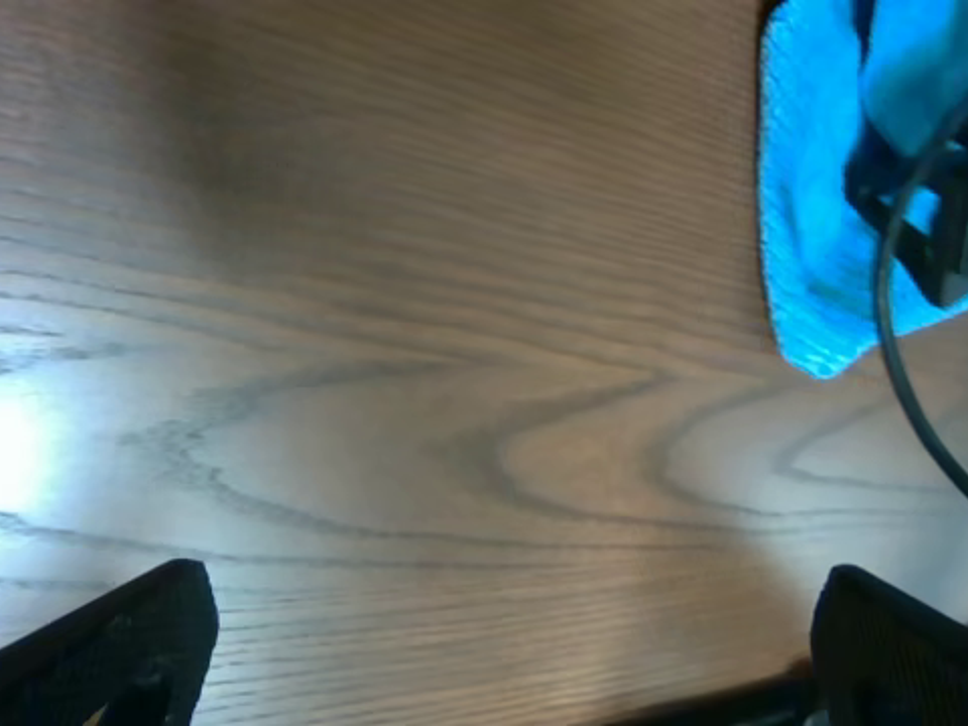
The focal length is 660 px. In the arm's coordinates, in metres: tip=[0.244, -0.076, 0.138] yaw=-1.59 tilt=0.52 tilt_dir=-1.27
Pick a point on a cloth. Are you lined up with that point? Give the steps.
Cloth: pixel (938, 41)
Going straight down, the gripper lands at: (293, 343)
Error right in the image ~ 0.308 m
Error up in the image ~ 0.120 m
Image right, in the arm's axes = (cos(yaw), sin(yaw)) = (cos(-1.59), sin(-1.59)) = (-0.019, -1.000)
Image up, in the arm's axes = (-sin(yaw), cos(yaw)) = (1.000, -0.019)
Move = error right * image right + error up * image up = 0.308 * (-0.019, -1.000) + 0.120 * (1.000, -0.019) = (0.114, -0.310) m
Goal = tip + move = (0.244, -0.076) + (0.114, -0.310) = (0.358, -0.386) m
Length of the move = sqrt(0.114**2 + (-0.310)**2) = 0.330 m
Lined up (within 0.02 m)? 0.330 >= 0.02, so no
